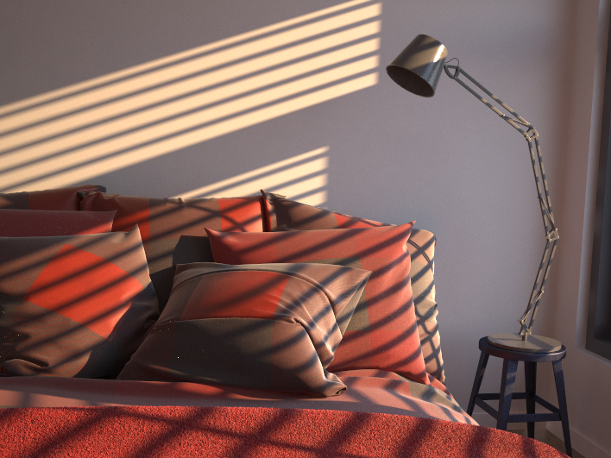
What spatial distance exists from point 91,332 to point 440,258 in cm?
161

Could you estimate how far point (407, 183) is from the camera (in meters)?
3.23

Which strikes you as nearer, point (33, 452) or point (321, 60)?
point (33, 452)

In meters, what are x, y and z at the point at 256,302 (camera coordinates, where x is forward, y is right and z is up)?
(2.16, -0.14, -0.21)

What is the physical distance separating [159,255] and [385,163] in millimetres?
1067

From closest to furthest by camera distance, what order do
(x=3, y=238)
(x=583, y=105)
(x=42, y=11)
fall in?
(x=3, y=238)
(x=42, y=11)
(x=583, y=105)

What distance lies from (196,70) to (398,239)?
3.55 feet

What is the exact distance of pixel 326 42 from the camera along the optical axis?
10.3ft

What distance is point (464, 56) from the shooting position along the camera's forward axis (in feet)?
10.6

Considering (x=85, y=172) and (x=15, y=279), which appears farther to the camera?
(x=85, y=172)

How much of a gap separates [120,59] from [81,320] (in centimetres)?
122

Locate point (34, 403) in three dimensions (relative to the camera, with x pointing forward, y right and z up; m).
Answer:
(1.82, -0.63, -0.41)

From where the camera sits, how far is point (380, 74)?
10.4ft

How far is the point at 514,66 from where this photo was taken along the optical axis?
3.26 m

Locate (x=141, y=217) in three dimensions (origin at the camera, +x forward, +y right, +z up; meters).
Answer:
(2.75, -0.58, 0.04)

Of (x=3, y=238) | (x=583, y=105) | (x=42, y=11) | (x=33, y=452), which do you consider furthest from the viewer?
(x=583, y=105)

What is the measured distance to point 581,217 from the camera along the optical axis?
126 inches

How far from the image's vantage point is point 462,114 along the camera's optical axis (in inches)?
128

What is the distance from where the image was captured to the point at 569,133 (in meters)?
3.32

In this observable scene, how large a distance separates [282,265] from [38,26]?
1414 millimetres

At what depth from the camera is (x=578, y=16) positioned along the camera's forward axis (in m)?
3.27

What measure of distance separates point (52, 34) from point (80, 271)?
43.8 inches

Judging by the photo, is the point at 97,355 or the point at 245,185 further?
the point at 245,185
